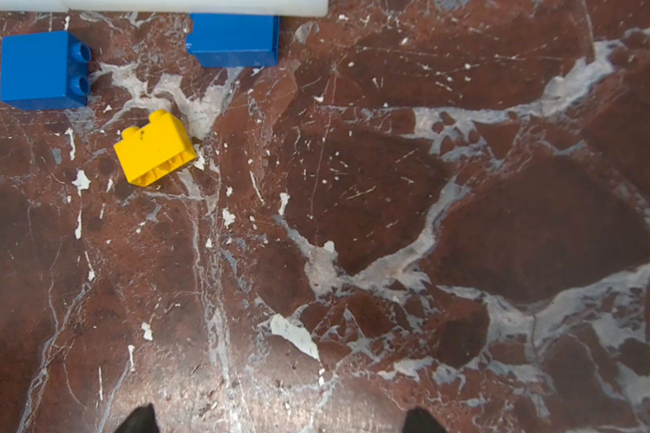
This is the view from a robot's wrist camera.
Query: The yellow lego at (152, 150) would end up on which side, right or left, if the picture were turned through 180°?
Result: Right
Query: Which word wrongly describes where the yellow lego at (152, 150) is relative to the blue lego at (44, 80), right or left?
Result: Left
